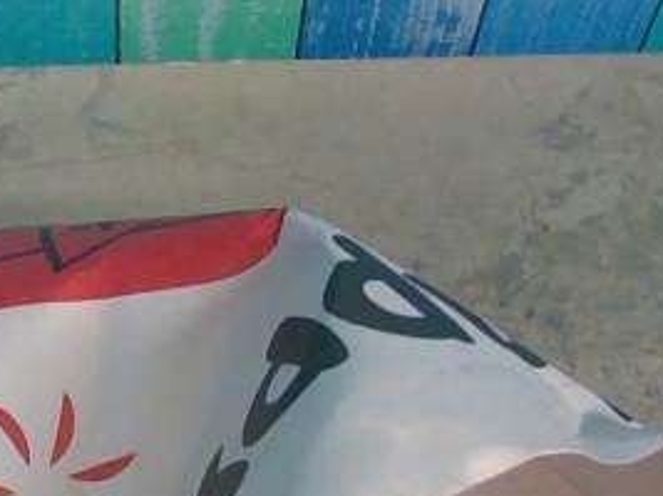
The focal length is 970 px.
> camera to the spot at pixel x=244, y=373 distance pls
approx. 12.8 cm
> camera-to-spot at pixel x=23, y=50 minus camera-to-spot at pixel x=130, y=474?
approx. 34.8 cm
> For this image, determine the depth of the spot at pixel x=150, y=184.
approx. 42.7 cm
